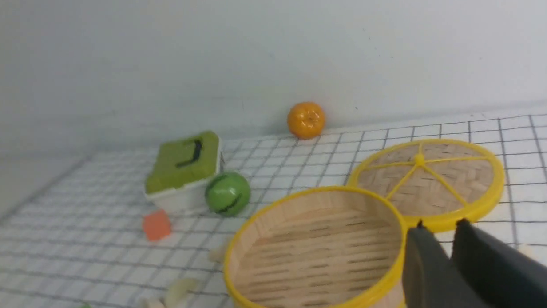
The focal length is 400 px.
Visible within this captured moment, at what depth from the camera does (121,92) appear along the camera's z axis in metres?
1.035

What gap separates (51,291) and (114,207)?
22.3 centimetres

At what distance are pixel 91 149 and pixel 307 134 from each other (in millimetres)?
688

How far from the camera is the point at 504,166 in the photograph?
1.953 feet

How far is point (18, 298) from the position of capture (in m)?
0.658

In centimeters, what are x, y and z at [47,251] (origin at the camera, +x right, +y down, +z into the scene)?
(-42.3, 18.3, 76.5)

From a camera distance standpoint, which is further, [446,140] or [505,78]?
[505,78]

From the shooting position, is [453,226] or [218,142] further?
[218,142]

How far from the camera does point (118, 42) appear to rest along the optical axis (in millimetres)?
954

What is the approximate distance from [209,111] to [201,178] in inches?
12.28

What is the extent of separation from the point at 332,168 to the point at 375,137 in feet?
0.394

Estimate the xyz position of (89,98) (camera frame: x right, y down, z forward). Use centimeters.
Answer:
(-48.5, -14.5, 108.1)

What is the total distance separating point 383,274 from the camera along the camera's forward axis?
0.450 meters

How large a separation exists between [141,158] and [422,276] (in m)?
1.003

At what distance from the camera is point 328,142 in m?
0.821

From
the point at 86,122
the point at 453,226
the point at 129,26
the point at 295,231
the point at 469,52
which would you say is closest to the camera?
the point at 453,226

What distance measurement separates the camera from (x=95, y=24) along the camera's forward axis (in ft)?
3.106

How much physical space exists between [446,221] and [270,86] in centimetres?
49.5

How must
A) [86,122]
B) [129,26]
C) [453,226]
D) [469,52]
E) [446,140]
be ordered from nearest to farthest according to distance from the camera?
[453,226] → [446,140] → [469,52] → [129,26] → [86,122]

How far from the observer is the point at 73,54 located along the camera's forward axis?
101.5 cm

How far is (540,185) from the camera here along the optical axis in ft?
1.772

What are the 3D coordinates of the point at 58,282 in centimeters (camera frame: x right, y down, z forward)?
(-35.1, 21.0, 66.7)

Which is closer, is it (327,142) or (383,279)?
(383,279)
